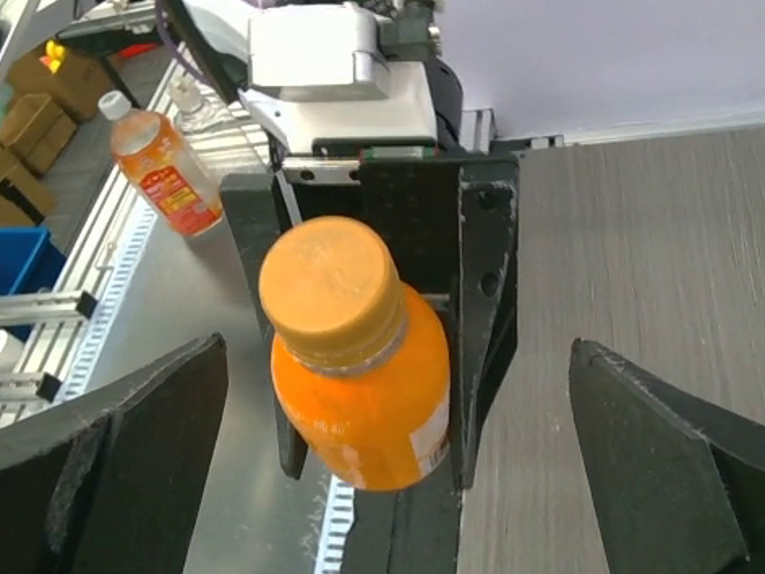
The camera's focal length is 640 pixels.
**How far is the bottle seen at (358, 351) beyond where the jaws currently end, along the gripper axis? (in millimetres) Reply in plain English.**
Roughly 16 mm ahead of the tips.

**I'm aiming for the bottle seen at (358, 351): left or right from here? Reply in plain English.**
It's left for the bottle seen at (358, 351).

